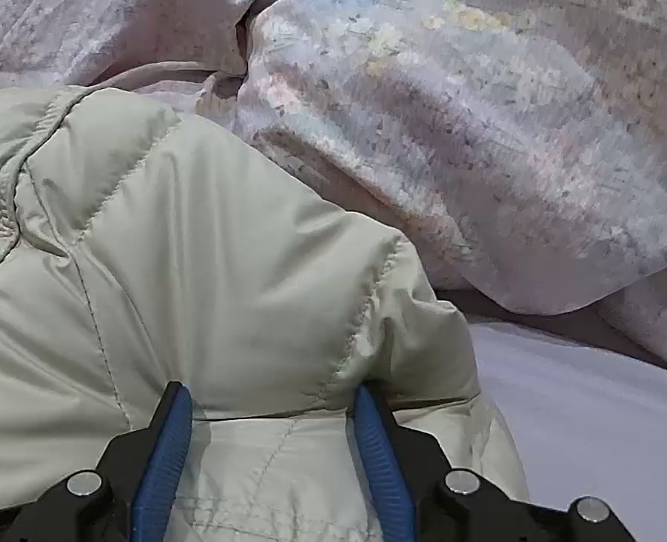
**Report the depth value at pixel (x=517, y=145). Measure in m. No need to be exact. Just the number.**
0.18

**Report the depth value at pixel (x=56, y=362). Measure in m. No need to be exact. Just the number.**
0.10

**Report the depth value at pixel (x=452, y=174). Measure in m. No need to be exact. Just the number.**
0.19

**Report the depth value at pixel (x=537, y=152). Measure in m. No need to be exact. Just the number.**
0.18

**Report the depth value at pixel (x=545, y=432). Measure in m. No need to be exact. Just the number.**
0.18

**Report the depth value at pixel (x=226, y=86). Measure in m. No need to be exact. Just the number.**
0.25

